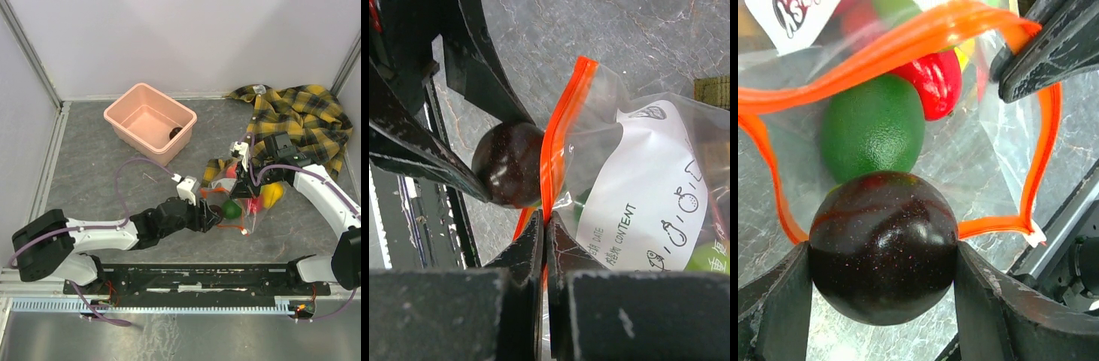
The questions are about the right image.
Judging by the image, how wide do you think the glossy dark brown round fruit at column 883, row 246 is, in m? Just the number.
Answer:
0.059
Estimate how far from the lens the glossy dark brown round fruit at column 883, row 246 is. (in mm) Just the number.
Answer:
124
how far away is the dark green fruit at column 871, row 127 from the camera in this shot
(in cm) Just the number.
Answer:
20.1
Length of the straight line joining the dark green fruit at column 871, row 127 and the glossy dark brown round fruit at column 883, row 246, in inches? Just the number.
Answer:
3.9
